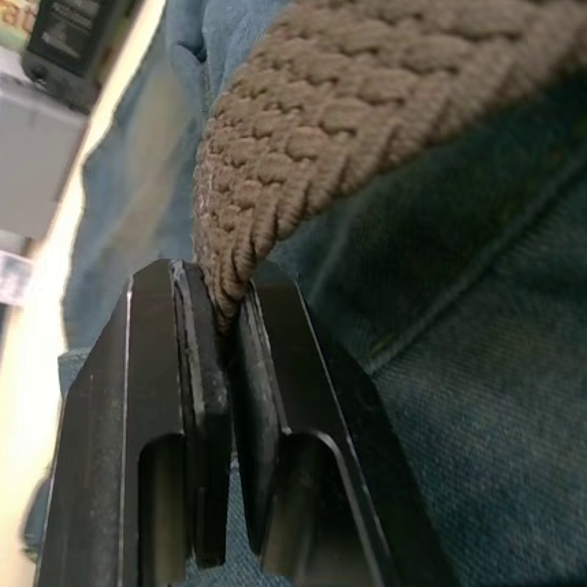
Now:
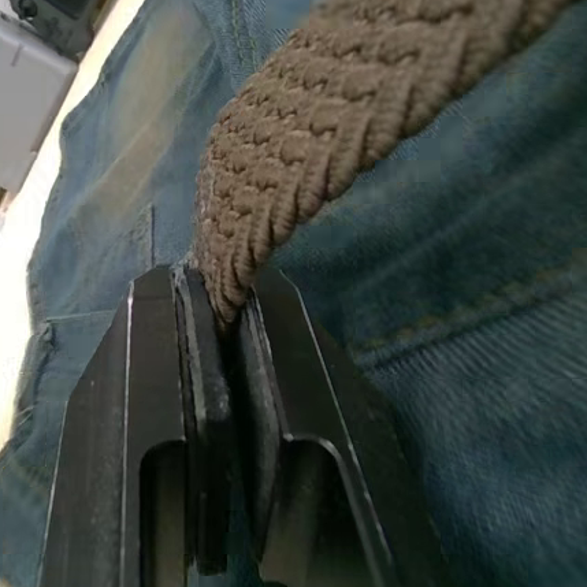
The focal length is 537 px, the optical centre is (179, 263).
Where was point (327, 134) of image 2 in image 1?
on the gripper
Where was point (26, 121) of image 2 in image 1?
[46, 174]
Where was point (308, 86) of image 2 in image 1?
on the gripper
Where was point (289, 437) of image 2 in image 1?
on the gripper
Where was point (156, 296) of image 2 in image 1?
on the gripper
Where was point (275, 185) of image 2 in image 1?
on the gripper
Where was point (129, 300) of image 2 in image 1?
on the gripper
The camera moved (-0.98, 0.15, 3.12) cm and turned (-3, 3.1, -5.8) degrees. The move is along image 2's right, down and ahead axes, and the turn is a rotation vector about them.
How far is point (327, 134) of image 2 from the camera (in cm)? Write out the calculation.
Match in image 1: it moves with the camera, so can't triangulate
Depth ≈ 5.9 cm
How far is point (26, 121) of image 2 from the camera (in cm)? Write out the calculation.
Match in image 1: (46, 174)
Lens distortion: small
With the camera's turn undone = (46, 174) rotated by (3, -3.1, 5.8) degrees = (25, 128)
Disparity in y = 128 - 121 = 7 px, too small to triangulate
Depth ≈ 64.1 cm
